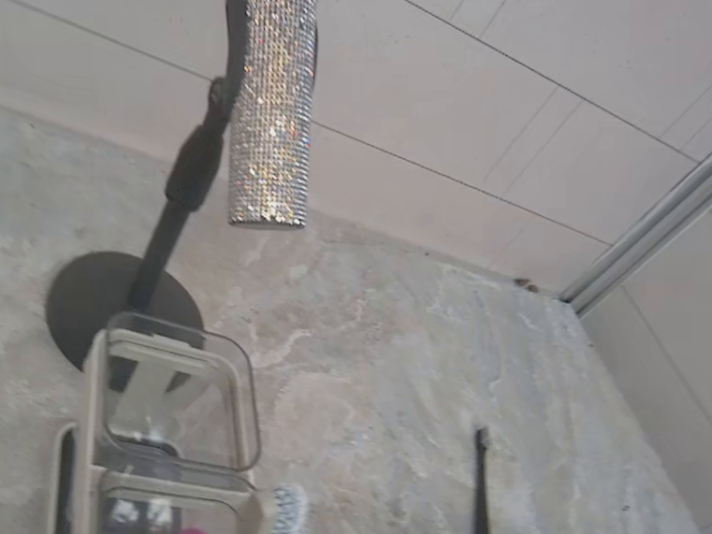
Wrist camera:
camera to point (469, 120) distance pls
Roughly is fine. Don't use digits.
Sixty-nine centimetres.

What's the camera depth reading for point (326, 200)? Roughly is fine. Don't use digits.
Seventy centimetres.

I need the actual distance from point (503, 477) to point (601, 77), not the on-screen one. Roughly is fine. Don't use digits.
Thirty-eight centimetres.

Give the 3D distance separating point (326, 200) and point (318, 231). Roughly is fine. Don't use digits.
Six centimetres.

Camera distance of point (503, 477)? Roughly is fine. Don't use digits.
Fifty-five centimetres.

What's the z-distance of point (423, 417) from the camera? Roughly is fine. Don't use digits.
Fifty-four centimetres.

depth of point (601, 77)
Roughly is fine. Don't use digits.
Seventy centimetres.

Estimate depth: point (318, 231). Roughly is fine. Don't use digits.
Sixty-five centimetres.

